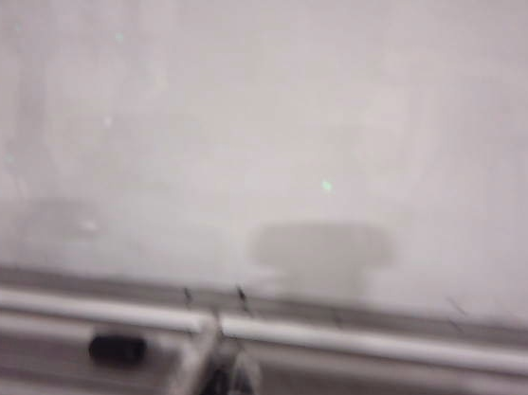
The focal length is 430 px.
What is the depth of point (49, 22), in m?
0.231
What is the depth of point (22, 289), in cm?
31.0
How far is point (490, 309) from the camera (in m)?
0.267
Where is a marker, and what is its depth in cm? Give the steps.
Location: (118, 349)
Opposite edges: (88, 351), (146, 351)
Span in the image = 146 - 88 = 58 px
Actual span ≈ 3.8 cm
Distance = focal length · actual span / span in the image = 430 · 3.8 / 58 = 28.2 cm
